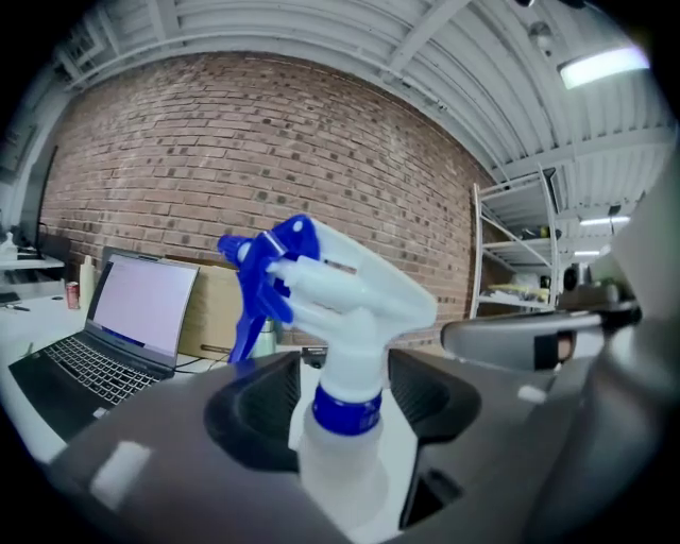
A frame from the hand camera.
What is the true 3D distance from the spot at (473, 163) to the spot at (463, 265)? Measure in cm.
111.7 centimetres
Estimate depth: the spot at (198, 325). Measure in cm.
31.7 centimetres
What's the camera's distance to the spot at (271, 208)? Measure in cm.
58.8 centimetres
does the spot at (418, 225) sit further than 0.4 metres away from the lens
yes
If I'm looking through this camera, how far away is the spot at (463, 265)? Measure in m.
1.027 metres
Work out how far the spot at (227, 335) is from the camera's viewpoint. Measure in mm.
345 millimetres
